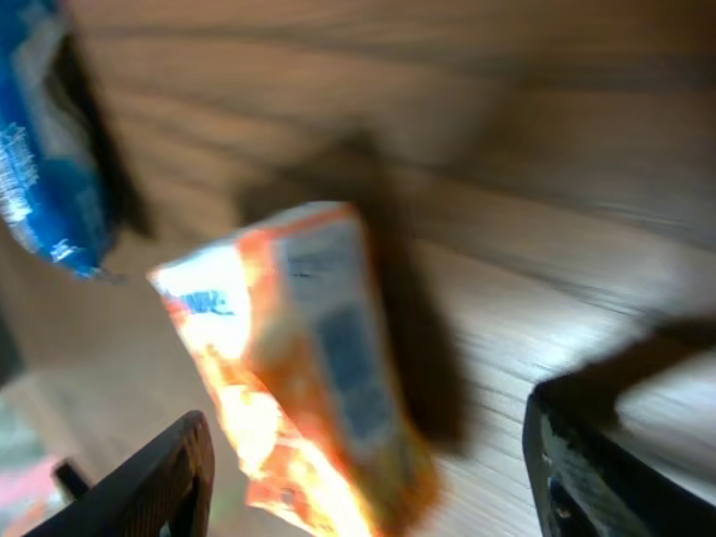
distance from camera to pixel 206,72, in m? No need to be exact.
roughly 0.12 metres
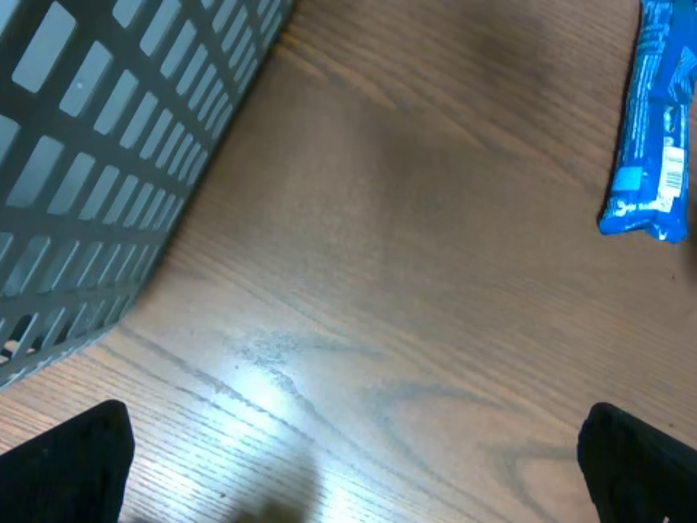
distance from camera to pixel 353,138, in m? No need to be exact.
roughly 0.38 metres
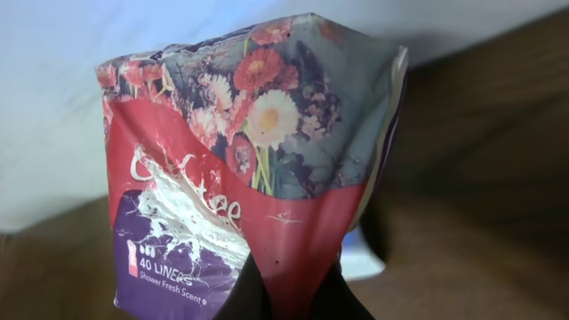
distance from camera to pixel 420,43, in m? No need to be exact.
roughly 0.24 metres
